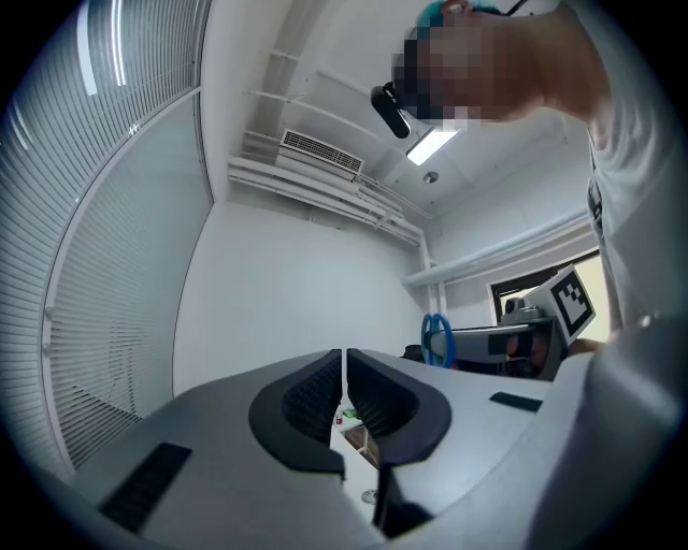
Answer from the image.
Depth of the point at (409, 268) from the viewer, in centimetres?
279.5 cm
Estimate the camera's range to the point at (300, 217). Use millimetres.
2085 mm
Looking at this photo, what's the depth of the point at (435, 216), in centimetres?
251.9 cm
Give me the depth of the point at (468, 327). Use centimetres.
186.3 cm
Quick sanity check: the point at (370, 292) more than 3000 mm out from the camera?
No
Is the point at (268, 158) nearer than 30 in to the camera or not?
No
